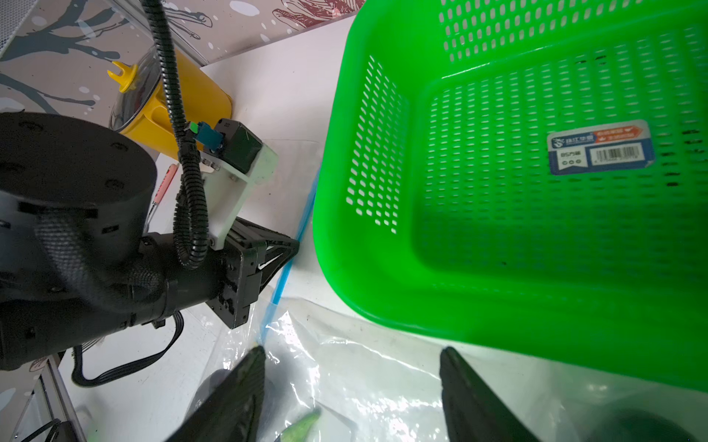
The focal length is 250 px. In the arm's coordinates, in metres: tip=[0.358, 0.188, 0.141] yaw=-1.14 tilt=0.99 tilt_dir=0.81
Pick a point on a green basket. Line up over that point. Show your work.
Green basket: at (468, 246)
Spot straight below the gripper: (431, 349)
Error right in the image ≈ 0.041 m
Error up in the image ≈ 0.072 m
Image right, in the arm's axes = (cos(yaw), sin(yaw)) = (cos(-1.14), sin(-1.14)) = (0.418, -0.909)
Image up, in the arm's axes = (-sin(yaw), cos(yaw)) = (0.909, 0.418)
Move = error right × image right + error up × image up = 0.041 × (0.418, -0.909) + 0.072 × (0.909, 0.418) = (0.083, -0.007) m
Target = tip + move = (0.358, 0.188) + (0.083, -0.007) = (0.441, 0.181) m
Length of the move = √(0.083² + (-0.007)²) = 0.083 m
Lined up already (within 0.02 m)? 0.083 ≥ 0.02, so no
